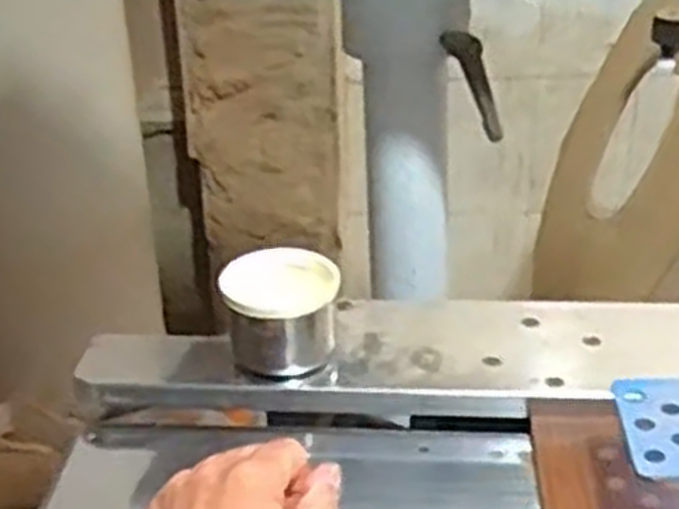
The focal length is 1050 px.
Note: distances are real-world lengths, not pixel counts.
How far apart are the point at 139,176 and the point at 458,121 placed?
70.1 centimetres

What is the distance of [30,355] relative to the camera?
7.325 feet

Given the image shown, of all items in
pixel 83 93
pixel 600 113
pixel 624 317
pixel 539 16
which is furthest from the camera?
pixel 539 16

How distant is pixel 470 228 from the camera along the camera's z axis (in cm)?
246.1

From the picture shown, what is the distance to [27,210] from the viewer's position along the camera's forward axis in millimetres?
1990

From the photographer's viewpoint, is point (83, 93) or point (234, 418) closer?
point (234, 418)

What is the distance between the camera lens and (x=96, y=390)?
627 millimetres

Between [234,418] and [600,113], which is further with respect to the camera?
[600,113]

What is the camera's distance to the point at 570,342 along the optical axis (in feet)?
2.16

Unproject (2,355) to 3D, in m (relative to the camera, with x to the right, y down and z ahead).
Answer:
(-0.716, 0.213, 2.191)

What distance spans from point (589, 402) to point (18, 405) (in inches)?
55.31

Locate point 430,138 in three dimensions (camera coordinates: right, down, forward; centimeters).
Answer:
(6.4, -8.2, 75.8)

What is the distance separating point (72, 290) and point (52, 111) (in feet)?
1.58

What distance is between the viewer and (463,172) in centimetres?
241.6

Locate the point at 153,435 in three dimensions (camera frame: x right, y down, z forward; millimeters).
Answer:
(-113, 110, 634)

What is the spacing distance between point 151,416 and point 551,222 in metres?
0.98

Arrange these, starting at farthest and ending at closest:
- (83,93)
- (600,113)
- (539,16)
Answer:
(539,16) → (83,93) → (600,113)

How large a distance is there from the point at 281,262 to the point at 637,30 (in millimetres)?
877

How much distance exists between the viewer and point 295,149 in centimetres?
206.3

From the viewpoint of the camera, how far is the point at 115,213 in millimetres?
2201

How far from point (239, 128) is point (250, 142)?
0.121 feet

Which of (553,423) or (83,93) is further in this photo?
(83,93)

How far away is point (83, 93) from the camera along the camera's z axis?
1.94m
